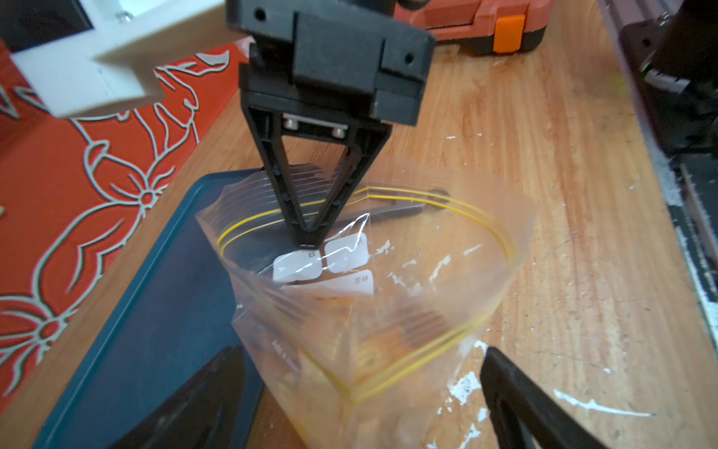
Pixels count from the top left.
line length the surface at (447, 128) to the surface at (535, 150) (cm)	10.4
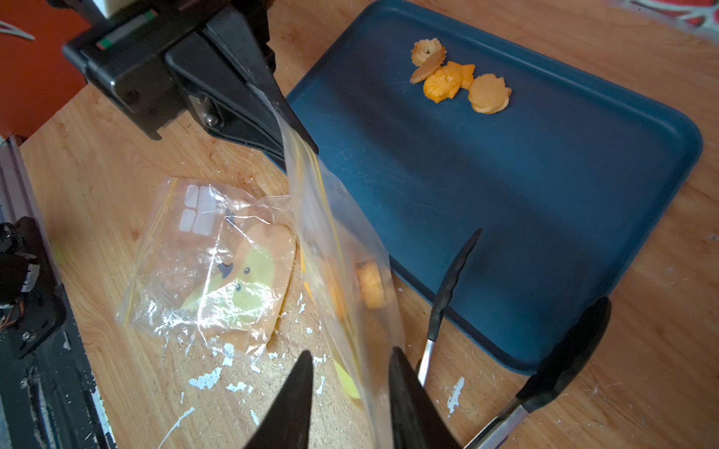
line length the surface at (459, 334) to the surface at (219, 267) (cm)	26.8
